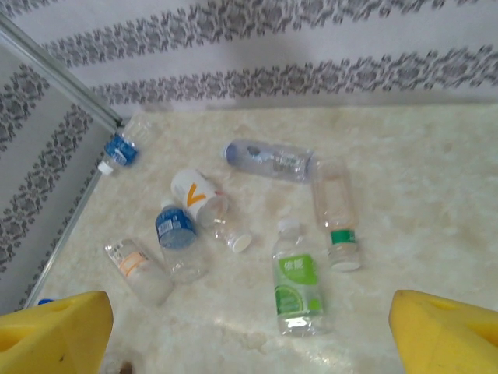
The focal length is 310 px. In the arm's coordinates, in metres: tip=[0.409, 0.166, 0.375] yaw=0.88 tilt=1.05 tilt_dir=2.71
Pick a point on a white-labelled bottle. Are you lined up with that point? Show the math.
White-labelled bottle: at (301, 317)
Going straight down, the gripper lands at: (367, 356)
Gap right in the image ≈ -0.068 m
Gap up in the image ≈ 0.044 m
Image right, in the arm's axes = (cos(yaw), sin(yaw)) = (cos(0.88), sin(0.88)) = (0.637, 0.771)
Image up, in the arm's axes = (-sin(yaw), cos(yaw)) = (-0.771, 0.637)
Move = gap right · image right + gap up · image up = -0.068 · (0.637, 0.771) + 0.044 · (-0.771, 0.637) = (-0.077, -0.024) m
Goal = tip + move = (0.409, 0.166) + (-0.077, -0.024) = (0.332, 0.142) m
Length of the move = √((-0.077)² + (-0.024)²) = 0.081 m
Lined up (within 0.02 m)? 0.081 ≥ 0.02, so no
